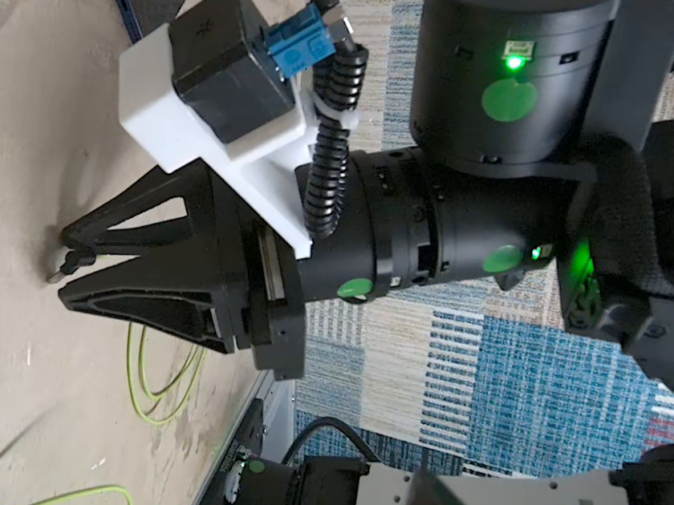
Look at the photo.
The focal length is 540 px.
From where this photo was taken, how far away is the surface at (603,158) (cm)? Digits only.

21.5

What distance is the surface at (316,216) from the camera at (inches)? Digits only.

7.7

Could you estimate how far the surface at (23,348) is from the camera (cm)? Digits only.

20.7

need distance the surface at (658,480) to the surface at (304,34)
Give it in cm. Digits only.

37.4

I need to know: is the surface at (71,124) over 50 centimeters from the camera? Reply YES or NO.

NO

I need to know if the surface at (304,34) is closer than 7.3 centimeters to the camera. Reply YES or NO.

NO

